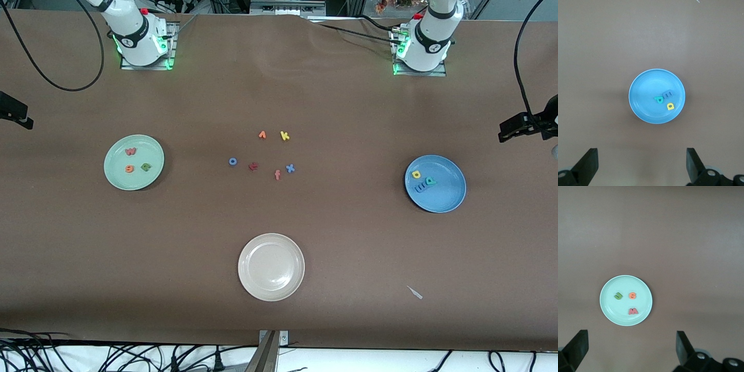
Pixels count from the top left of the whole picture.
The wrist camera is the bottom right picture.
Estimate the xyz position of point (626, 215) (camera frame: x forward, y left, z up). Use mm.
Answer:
(536, 91, 232)

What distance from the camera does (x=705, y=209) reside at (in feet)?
1.747

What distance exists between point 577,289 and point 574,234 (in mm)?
213

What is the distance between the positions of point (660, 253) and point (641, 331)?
0.318 m

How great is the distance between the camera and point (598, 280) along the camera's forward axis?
1.877 ft

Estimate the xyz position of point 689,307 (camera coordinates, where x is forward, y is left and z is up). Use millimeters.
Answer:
(584, -149, -109)

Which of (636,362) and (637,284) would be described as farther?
(636,362)

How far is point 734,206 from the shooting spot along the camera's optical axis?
0.531 m

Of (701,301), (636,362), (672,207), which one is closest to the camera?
(672,207)

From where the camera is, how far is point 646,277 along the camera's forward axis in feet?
1.865

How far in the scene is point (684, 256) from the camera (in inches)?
21.91

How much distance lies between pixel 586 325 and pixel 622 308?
17.4 centimetres

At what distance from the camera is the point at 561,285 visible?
57.6 centimetres

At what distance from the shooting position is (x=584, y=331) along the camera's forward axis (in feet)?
0.452

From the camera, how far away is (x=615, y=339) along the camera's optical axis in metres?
0.608

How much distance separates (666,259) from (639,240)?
123 mm
